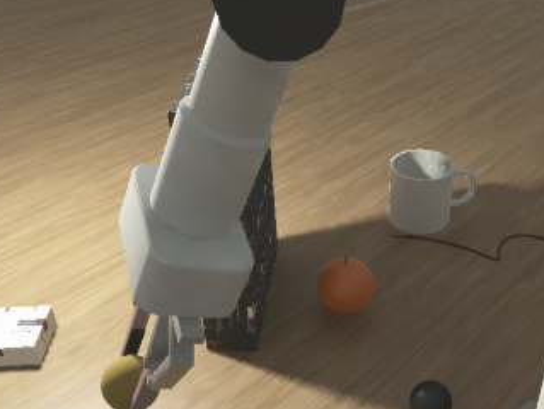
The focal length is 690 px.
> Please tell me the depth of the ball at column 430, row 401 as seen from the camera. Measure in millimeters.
647 millimeters.
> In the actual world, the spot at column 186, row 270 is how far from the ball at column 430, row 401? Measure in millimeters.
392 millimeters.
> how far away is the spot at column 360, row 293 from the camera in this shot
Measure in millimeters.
789 millimeters.
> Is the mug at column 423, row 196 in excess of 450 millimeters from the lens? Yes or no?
Yes.
